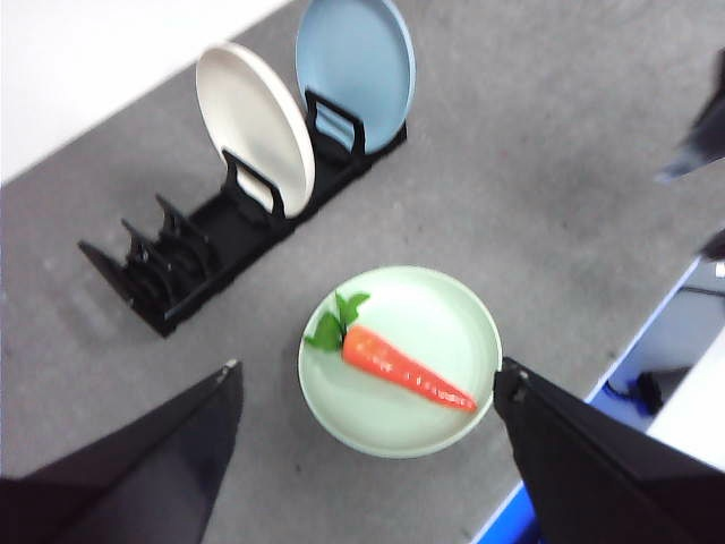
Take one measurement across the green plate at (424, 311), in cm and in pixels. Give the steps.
Actual span ≈ 19.8 cm
Edge pixels: (348, 444), (457, 281)
Span in pixels = √((457 - 348)² + (444 - 281)²) = 196 px
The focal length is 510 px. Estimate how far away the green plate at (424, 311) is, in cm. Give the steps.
Depth = focal length · actual span / span in pixels = 510 · 19.8 / 196 = 51.5 cm
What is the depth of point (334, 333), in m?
0.533
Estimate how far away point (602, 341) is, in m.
0.520
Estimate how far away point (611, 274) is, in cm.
55.9
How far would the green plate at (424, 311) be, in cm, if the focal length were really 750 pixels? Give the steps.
Depth = focal length · actual span / span in pixels = 750 · 19.8 / 196 = 75.8 cm
